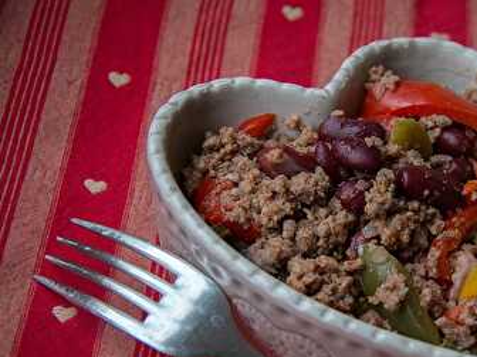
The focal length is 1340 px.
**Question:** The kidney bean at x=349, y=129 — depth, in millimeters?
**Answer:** 385mm, roughly.

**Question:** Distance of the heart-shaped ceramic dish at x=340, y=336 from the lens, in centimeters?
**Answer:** Roughly 35.2cm.

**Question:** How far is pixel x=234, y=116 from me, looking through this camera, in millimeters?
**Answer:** I'd estimate 405mm.

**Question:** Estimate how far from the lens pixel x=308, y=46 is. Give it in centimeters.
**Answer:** It's about 49.3cm away.

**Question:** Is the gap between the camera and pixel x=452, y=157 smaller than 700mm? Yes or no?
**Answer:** yes

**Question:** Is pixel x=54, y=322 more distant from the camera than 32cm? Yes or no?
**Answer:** yes

